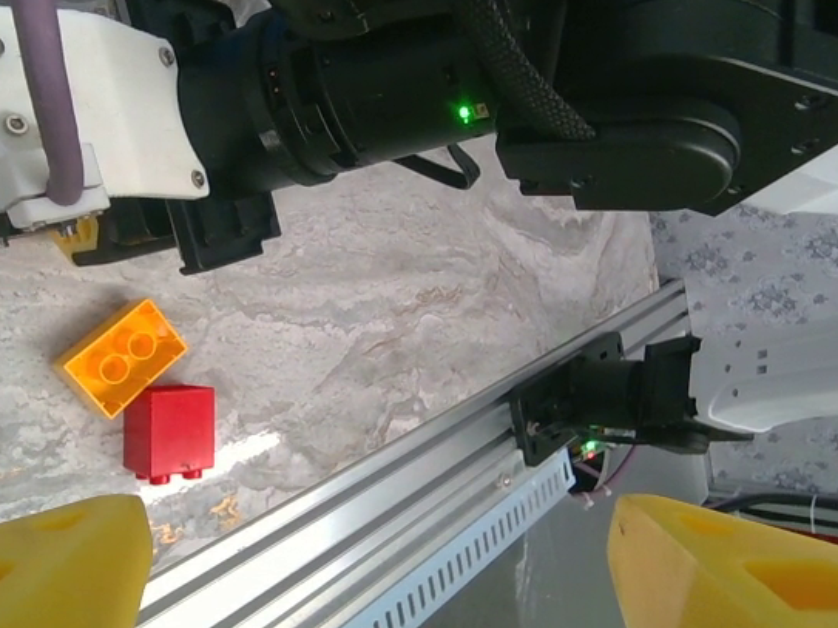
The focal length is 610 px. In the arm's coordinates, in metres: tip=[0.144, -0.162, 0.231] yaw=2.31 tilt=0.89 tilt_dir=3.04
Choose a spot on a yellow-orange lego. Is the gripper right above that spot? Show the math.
Yellow-orange lego: at (135, 346)
Where the gripper would land: (23, 421)
Offset right in the image ≈ 0.040 m
Offset up in the image ≈ 0.033 m
Image right, in the arm's axes = (cos(yaw), sin(yaw)) = (cos(2.31), sin(2.31)) = (-0.674, 0.739)
Image up, in the arm's axes = (-sin(yaw), cos(yaw)) = (-0.739, -0.674)
Move = offset right * image right + offset up * image up = 0.040 * (-0.674, 0.739) + 0.033 * (-0.739, -0.674) = (-0.051, 0.007) m
New position = tip + move = (0.144, -0.162) + (-0.051, 0.007) = (0.093, -0.155) m
Length of the move = sqrt((-0.051)^2 + 0.007^2) = 0.051 m
Lined up (within 0.02 m)? 0.051 >= 0.02, so no
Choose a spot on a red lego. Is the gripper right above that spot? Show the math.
Red lego: at (168, 423)
Where the gripper would land: (23, 421)
Offset right in the image ≈ 0.052 m
Offset up in the image ≈ -0.002 m
Image right, in the arm's axes = (cos(yaw), sin(yaw)) = (cos(2.31), sin(2.31)) = (-0.674, 0.739)
Image up, in the arm's axes = (-sin(yaw), cos(yaw)) = (-0.739, -0.674)
Move = offset right * image right + offset up * image up = 0.052 * (-0.674, 0.739) + (-0.002) * (-0.739, -0.674) = (-0.034, 0.040) m
New position = tip + move = (0.144, -0.162) + (-0.034, 0.040) = (0.110, -0.122) m
Length of the move = sqrt((-0.034)^2 + 0.040^2) = 0.052 m
Lined up (within 0.02 m)? 0.052 >= 0.02, so no
